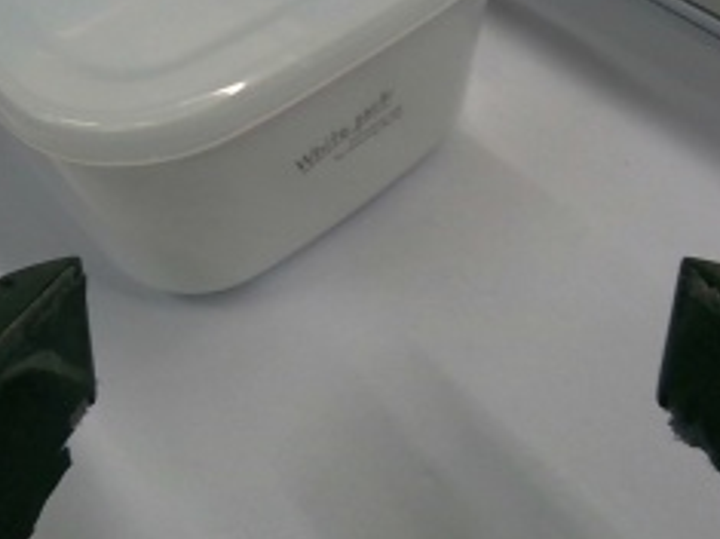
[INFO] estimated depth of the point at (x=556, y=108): 7.5 in
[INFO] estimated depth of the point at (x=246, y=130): 4.4 in
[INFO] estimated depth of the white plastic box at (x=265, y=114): 4.4 in
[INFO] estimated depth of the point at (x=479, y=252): 6.6 in
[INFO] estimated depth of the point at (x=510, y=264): 6.5 in
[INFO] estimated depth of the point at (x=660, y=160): 7.2 in
